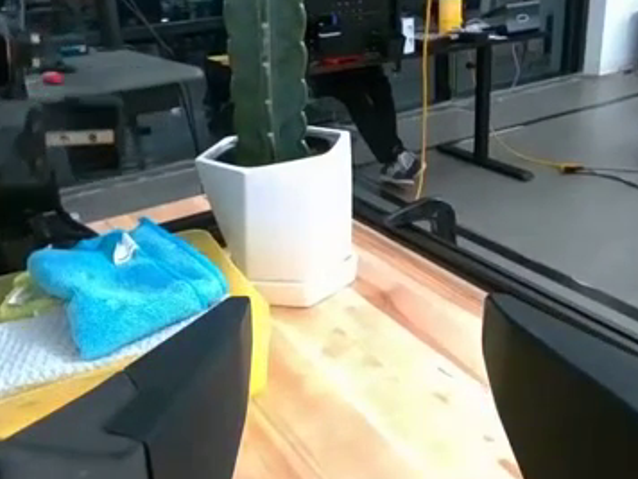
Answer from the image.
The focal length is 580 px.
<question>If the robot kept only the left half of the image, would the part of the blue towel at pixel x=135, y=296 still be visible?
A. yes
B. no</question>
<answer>A</answer>
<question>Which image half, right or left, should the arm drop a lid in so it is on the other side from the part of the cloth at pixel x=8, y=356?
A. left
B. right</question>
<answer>B</answer>
